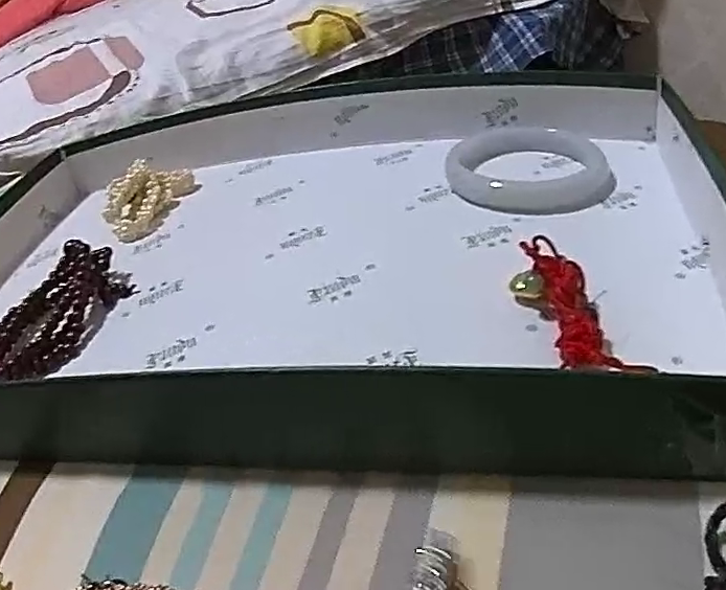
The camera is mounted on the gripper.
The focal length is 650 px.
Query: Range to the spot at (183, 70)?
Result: About 646 mm.
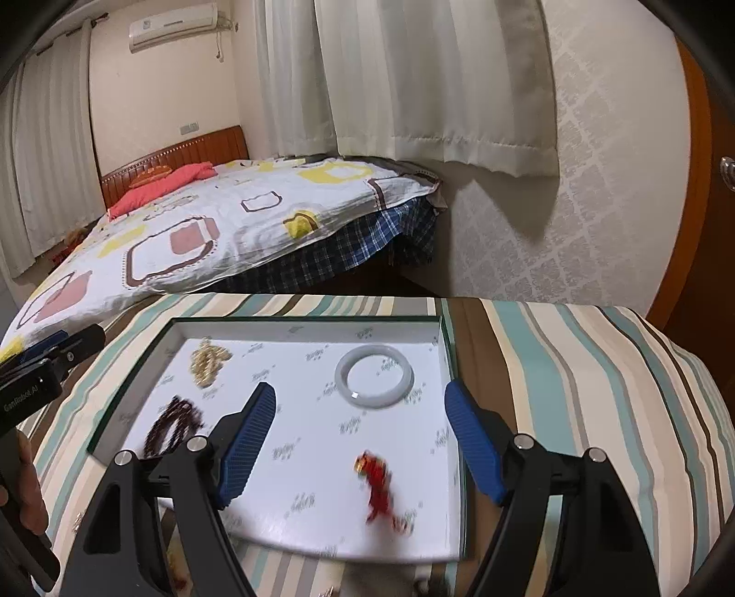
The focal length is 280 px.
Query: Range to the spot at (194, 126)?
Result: About 1764 mm.
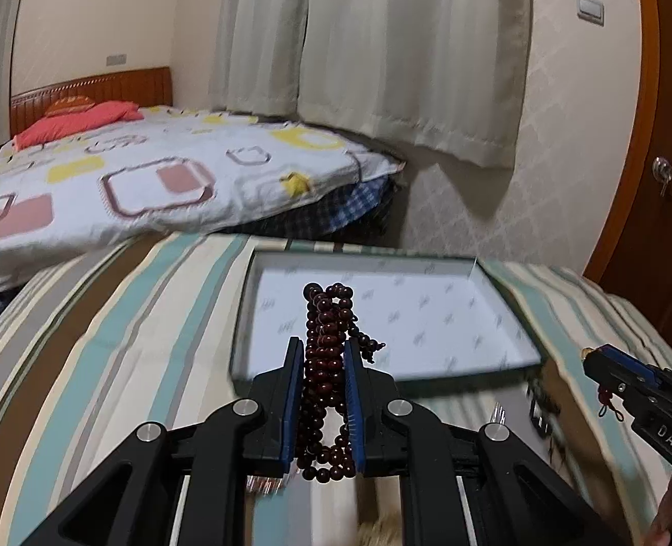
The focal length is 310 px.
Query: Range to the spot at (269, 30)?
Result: About 1009 mm.
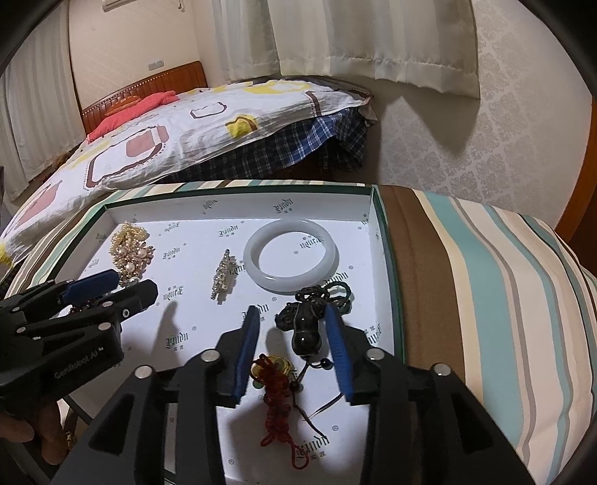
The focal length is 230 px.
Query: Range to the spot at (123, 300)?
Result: About 110 mm.
